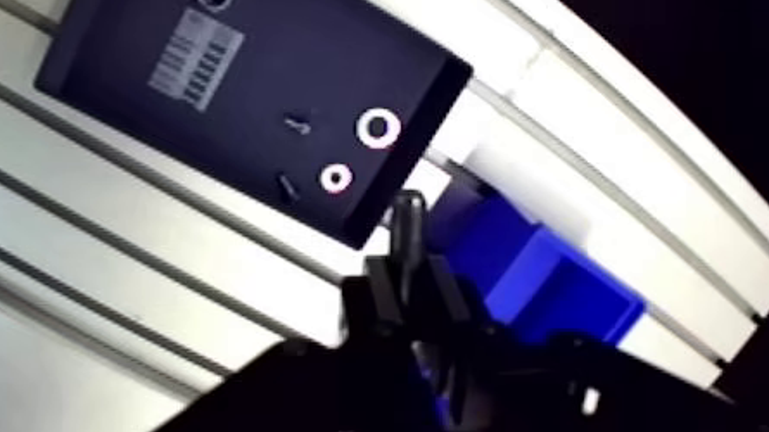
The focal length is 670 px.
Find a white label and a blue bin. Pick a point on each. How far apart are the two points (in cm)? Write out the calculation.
White label: pixel (204, 42), depth ≈ 35.9 cm
Blue bin: pixel (550, 292), depth ≈ 42.7 cm
Gap across the image ≈ 27.0 cm
Depth gap = 42.7 − 35.9 = 6.8 cm
Straight-line distance = √(gap across the image² + depth gap²) = √(27.0² + 6.8²) = 27.8 cm
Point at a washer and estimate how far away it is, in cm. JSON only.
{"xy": [381, 142], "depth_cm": 38.1}
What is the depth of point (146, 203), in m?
0.40
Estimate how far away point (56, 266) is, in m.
0.41
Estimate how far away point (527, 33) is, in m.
0.38
